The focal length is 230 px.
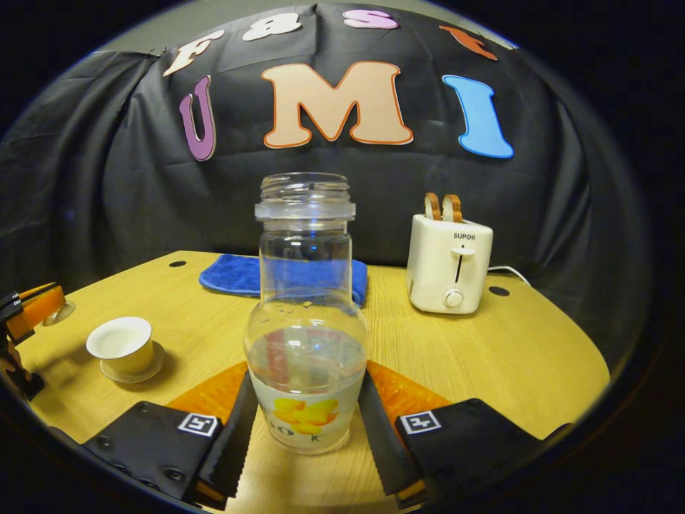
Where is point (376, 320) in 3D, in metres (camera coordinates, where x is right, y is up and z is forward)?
(0.053, -0.108, 0.332)

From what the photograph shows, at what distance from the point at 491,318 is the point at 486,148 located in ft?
1.342

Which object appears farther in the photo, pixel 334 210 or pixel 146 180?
pixel 146 180

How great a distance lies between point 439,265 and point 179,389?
369 mm

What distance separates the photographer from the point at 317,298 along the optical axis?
9.2 cm

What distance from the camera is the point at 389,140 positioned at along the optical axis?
43.3cm

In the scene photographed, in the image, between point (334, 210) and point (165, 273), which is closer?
point (334, 210)

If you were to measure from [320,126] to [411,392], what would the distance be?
547 millimetres

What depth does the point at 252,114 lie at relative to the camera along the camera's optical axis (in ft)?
1.489

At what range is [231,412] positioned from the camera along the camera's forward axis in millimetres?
70

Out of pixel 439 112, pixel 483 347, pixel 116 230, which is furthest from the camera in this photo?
pixel 116 230

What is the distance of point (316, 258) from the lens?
3.45 inches

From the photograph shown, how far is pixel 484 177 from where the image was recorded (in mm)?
422

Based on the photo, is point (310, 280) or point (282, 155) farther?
point (282, 155)

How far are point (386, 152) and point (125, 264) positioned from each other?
3.963 ft

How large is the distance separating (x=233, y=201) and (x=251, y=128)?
23.5 cm

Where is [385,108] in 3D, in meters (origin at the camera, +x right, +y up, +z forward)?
(0.110, 0.372, 0.403)

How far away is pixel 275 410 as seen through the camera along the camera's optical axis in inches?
3.57

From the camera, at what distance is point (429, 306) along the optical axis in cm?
33.4

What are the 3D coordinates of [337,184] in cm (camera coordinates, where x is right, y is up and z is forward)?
(-0.1, 3.3, 8.9)

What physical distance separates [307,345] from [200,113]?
75.3cm

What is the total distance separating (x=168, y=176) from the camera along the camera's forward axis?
1.808 ft

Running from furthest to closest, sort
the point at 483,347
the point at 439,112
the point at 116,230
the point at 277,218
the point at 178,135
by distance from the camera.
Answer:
the point at 116,230 → the point at 178,135 → the point at 439,112 → the point at 483,347 → the point at 277,218
